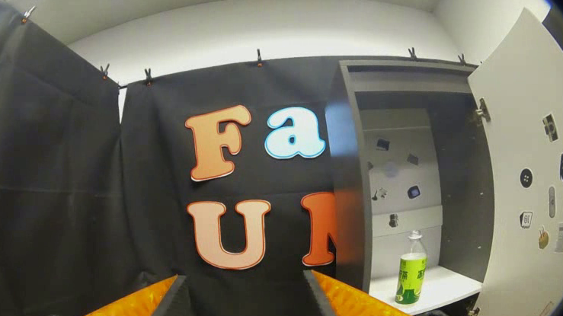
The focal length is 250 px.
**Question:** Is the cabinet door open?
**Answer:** Yes, the cabinet door is open.

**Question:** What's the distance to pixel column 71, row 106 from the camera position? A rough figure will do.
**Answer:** 60 cm

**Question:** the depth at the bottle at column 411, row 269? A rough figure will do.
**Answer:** 43 cm

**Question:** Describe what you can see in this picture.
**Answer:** A grey cabinet with its door open holds a bottle with a green label, beside black cloth hung with clips and decorated with large letters, while two orange gripper fingers show at the bottom edge.

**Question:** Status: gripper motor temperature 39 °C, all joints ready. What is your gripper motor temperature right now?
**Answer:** 39 °C

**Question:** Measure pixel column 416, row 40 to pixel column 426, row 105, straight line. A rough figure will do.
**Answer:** 116 cm

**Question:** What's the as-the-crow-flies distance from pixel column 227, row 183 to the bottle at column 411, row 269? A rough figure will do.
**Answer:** 73 cm

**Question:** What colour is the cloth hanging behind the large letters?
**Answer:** The cloth is black.

